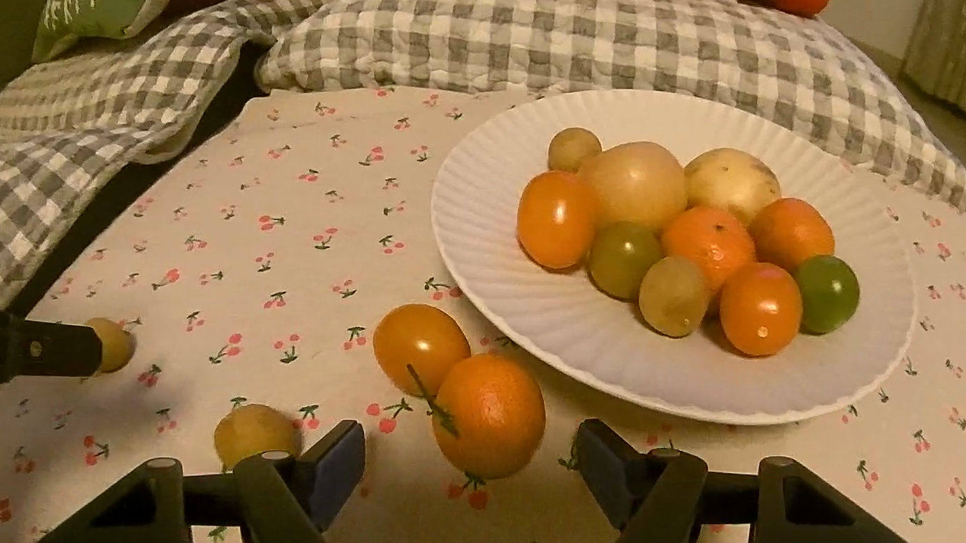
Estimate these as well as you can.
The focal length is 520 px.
**Question:** If the picture were reflected across its vertical centre line, is the green fruit near (829,284) then to the right or left of the orange near (488,407)?
**Answer:** left

**Question:** The green fruit near (829,284) would end up on which side, left or right, if the picture were turned through 360°?
**Answer:** right

